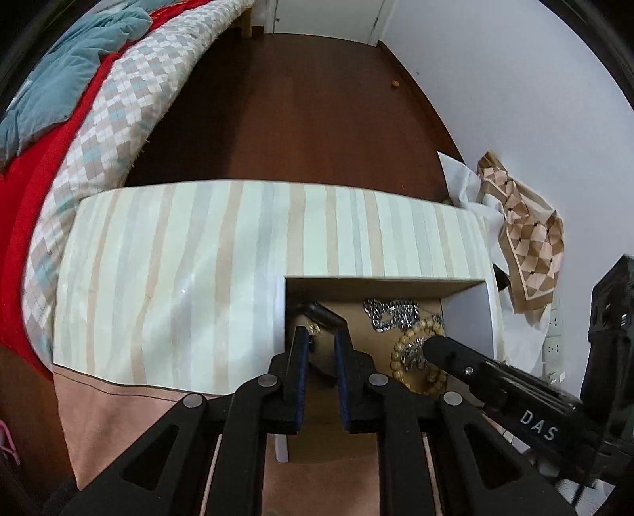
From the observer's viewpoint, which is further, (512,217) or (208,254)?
(512,217)

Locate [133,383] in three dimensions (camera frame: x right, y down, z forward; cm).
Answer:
(-16.9, 10.4, 15.5)

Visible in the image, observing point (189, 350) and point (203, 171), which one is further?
point (203, 171)

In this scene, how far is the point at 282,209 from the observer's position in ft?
0.78

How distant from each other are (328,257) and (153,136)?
102.1 centimetres

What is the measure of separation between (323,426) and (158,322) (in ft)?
0.57

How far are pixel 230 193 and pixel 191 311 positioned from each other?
0.13 meters

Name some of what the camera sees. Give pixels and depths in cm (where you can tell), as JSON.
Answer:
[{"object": "beaded bracelet", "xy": [412, 345]}, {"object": "black band", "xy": [323, 314]}, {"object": "open cardboard box", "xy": [468, 310], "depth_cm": 19.8}, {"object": "silver chain", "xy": [390, 312]}, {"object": "pink cover", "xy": [131, 421]}, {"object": "striped cloth", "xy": [178, 286], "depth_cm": 19.2}]

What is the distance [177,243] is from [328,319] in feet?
0.53

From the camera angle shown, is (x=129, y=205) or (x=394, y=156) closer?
(x=129, y=205)

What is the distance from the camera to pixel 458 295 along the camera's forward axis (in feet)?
0.70

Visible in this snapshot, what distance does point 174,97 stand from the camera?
0.34m

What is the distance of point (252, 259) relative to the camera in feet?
0.71

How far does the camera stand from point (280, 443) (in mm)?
116

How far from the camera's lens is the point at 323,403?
0.628 feet

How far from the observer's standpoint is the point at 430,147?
1.00 meters

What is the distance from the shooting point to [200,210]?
0.22 meters

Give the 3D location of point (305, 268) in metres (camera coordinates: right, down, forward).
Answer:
(-0.012, -0.002, 0.226)
